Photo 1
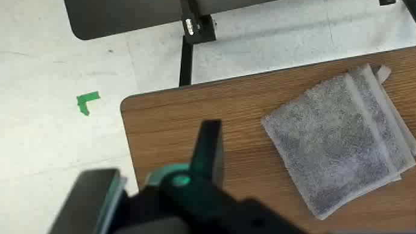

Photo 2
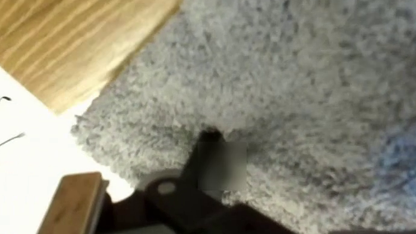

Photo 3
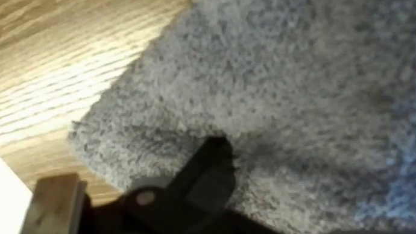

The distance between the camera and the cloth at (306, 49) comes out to 0.1 m.
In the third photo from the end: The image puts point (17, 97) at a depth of 1.5 m.
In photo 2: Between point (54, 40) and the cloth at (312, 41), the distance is 0.1 m.
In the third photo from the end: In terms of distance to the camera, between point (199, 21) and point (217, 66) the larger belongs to point (217, 66).
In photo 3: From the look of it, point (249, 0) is 0.1 m from the camera.
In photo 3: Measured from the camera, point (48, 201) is 0.1 m away.
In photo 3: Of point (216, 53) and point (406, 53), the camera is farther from point (216, 53).
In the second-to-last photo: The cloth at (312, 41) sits 0.1 m from the camera.
